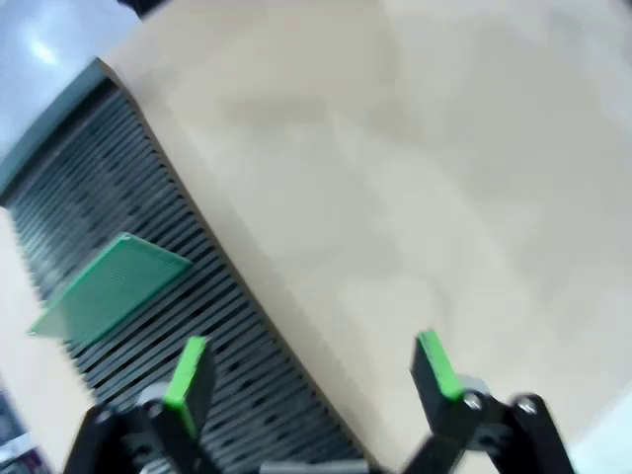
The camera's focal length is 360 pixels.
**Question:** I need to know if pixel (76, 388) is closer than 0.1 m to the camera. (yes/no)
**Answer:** no

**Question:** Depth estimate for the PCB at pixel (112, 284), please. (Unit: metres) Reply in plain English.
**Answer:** In this image, the depth of the PCB at pixel (112, 284) is roughly 0.208 m.

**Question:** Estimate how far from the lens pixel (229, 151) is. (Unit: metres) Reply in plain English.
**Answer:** The distance between the lens and pixel (229, 151) is 0.278 m.

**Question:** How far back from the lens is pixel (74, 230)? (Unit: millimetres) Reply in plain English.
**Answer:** Pixel (74, 230) lies at roughly 261 mm from the camera.

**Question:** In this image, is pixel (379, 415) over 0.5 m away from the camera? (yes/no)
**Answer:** no

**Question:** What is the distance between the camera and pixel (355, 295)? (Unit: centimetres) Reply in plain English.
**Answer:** Pixel (355, 295) appears at a camera distance of 26.3 cm.

